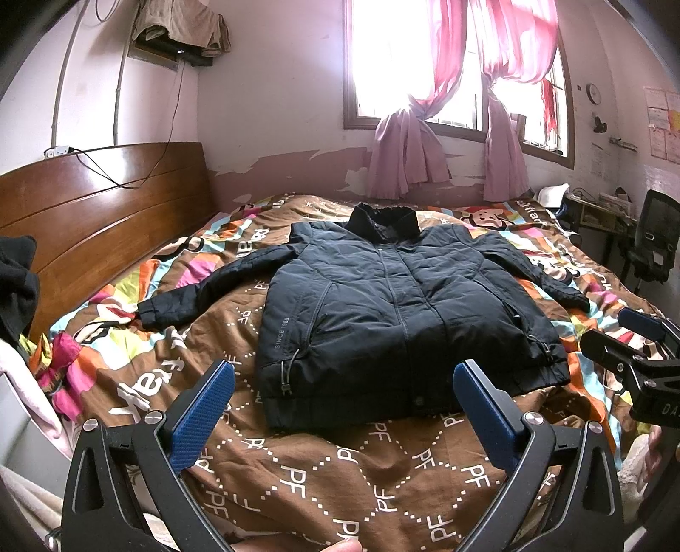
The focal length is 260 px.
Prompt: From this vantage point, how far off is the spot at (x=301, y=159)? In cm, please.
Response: about 136.9 centimeters

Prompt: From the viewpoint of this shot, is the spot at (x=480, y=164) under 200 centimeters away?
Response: yes

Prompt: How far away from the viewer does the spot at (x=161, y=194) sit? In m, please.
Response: about 0.901 meters

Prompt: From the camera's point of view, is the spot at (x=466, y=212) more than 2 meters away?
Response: no

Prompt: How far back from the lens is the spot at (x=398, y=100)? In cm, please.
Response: about 121.0 centimeters

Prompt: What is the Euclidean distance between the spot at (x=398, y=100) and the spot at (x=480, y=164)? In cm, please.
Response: about 63.5 centimeters

